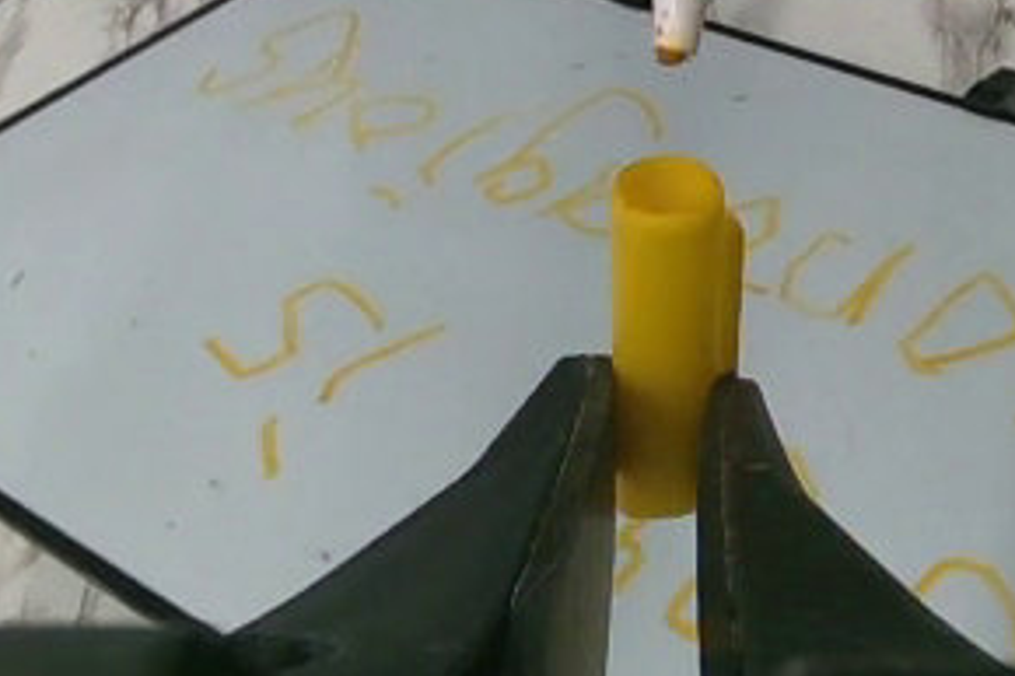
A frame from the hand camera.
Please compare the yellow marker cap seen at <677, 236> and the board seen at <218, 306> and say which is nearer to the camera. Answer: The yellow marker cap.
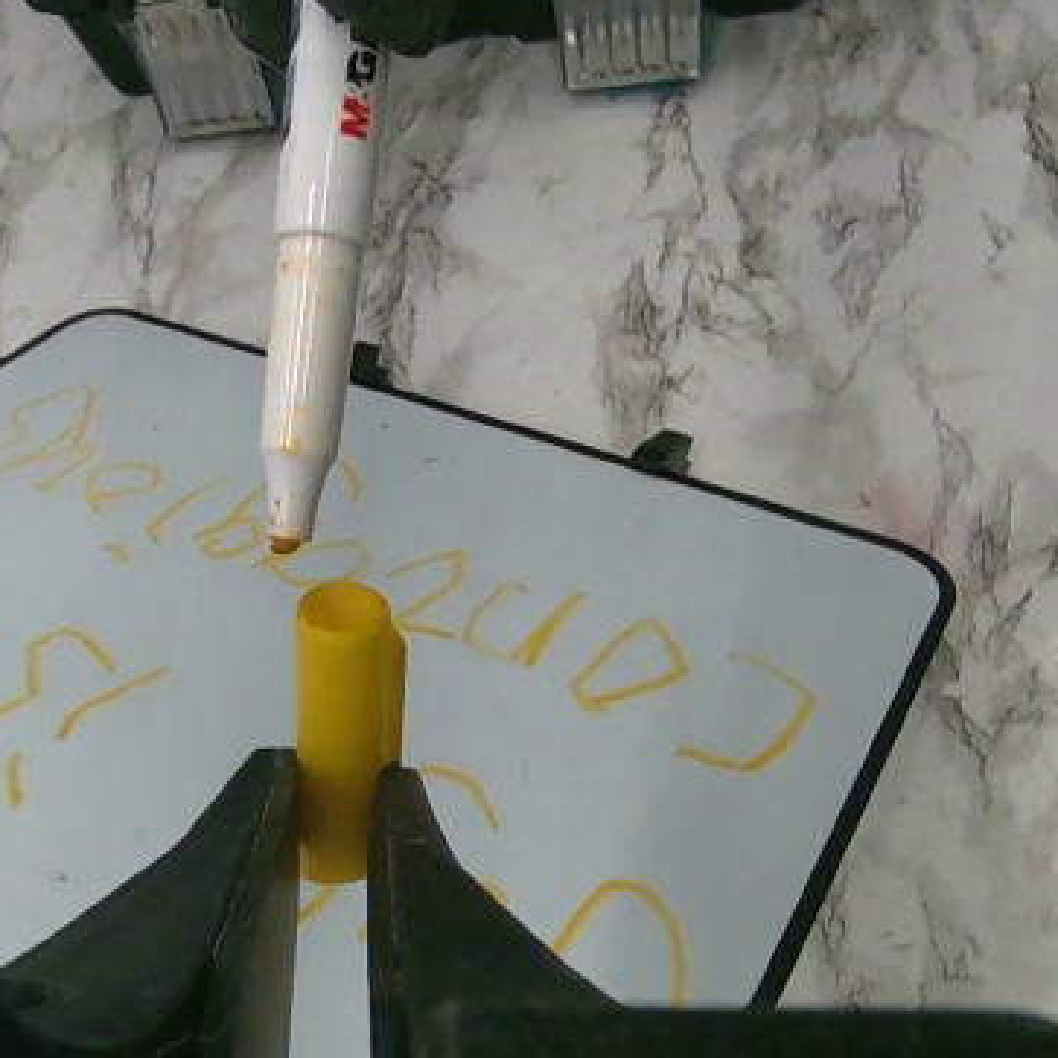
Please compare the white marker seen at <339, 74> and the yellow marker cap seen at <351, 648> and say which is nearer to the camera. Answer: The white marker.
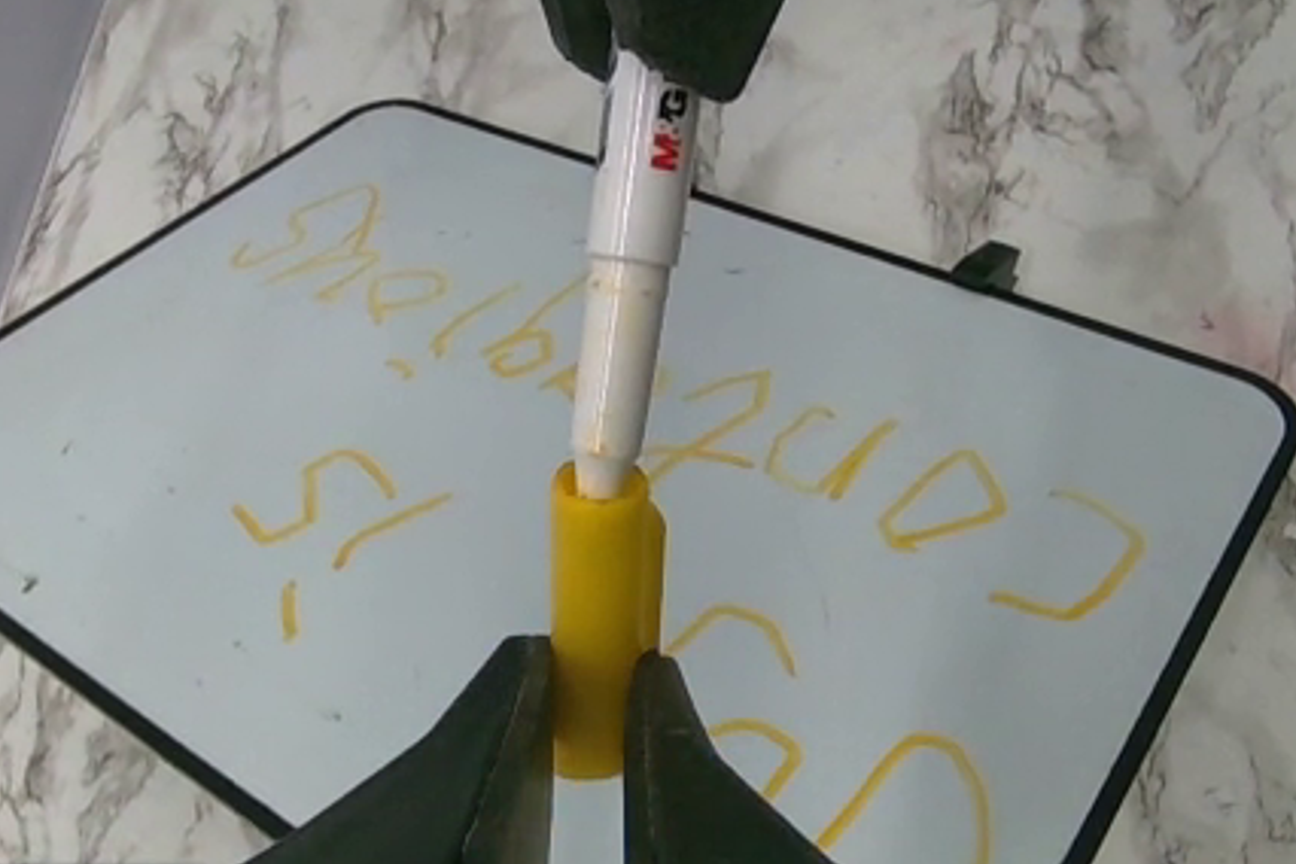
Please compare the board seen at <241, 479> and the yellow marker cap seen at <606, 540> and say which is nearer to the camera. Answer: The yellow marker cap.
